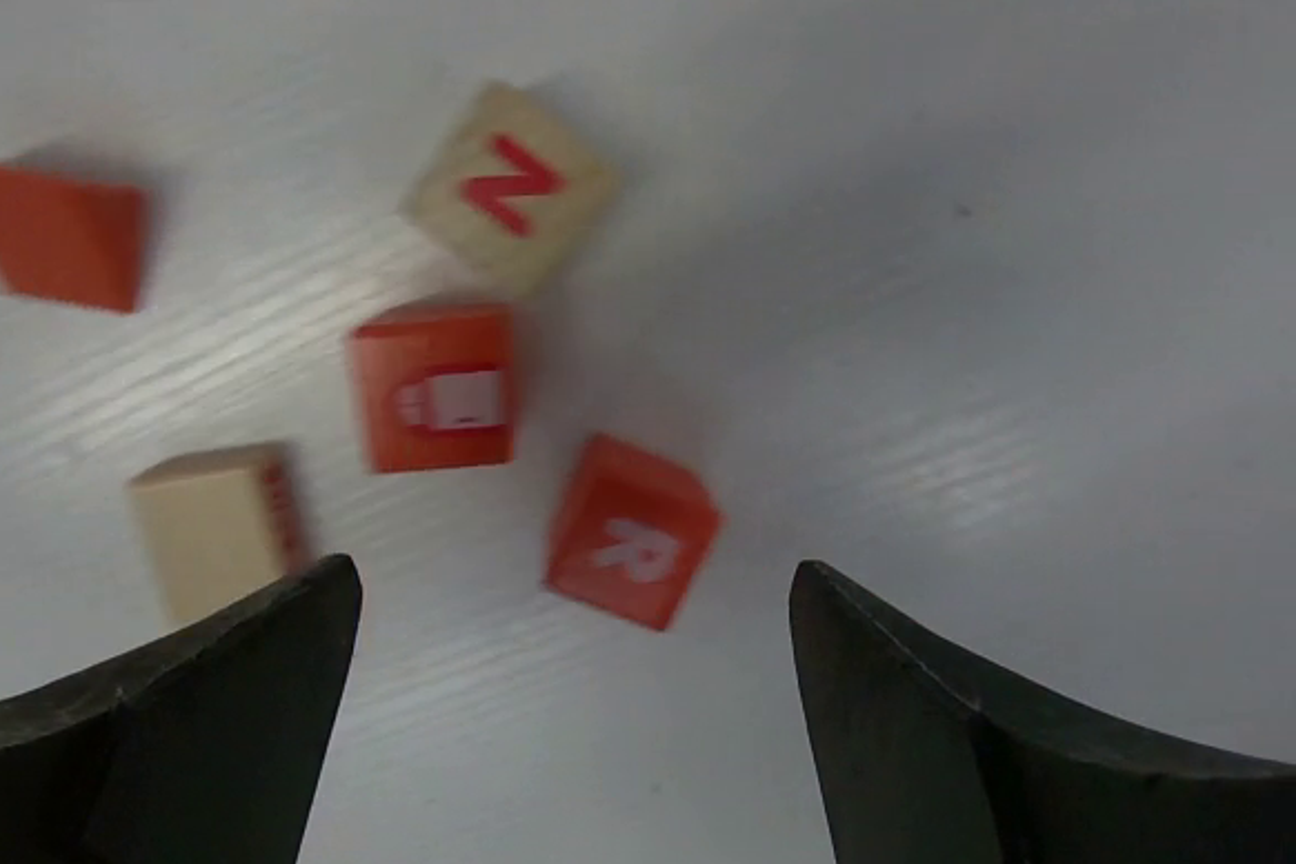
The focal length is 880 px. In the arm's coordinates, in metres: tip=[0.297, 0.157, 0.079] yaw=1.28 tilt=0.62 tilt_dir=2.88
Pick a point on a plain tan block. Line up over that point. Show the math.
Plain tan block: at (212, 529)
Where the gripper would land: (580, 525)
Gap right in the picture ≈ -0.084 m
Gap up in the picture ≈ -0.005 m
Picture right, in the arm's axes = (cos(yaw), sin(yaw)) = (cos(1.28), sin(1.28)) = (0.287, 0.958)
Picture up, in the arm's axes = (-sin(yaw), cos(yaw)) = (-0.958, 0.287)
Move = gap right × picture right + gap up × picture up = -0.084 × (0.287, 0.958) + (-0.005) × (-0.958, 0.287) = (-0.019, -0.082) m
Target = tip + move = (0.297, 0.157) + (-0.019, -0.082) = (0.278, 0.075) m
Length of the move = √((-0.019)² + (-0.082)²) = 0.084 m
Lined up to begin with (within 0.02 m)? 0.084 ≥ 0.02, so no
